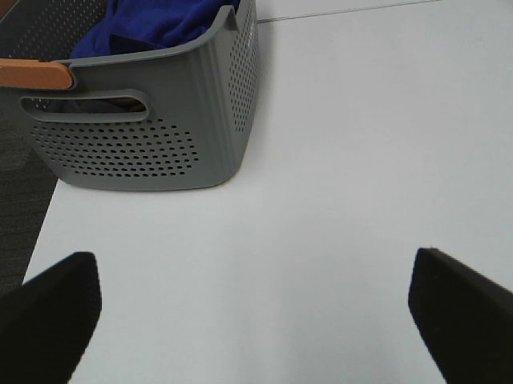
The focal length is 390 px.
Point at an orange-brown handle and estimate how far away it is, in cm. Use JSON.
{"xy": [36, 74], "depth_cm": 32.2}
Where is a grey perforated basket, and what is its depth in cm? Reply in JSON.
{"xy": [152, 136], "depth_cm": 38.6}
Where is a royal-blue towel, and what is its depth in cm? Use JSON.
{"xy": [156, 22], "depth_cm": 55.4}
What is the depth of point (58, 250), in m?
0.431
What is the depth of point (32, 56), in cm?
47.1
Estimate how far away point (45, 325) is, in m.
0.091
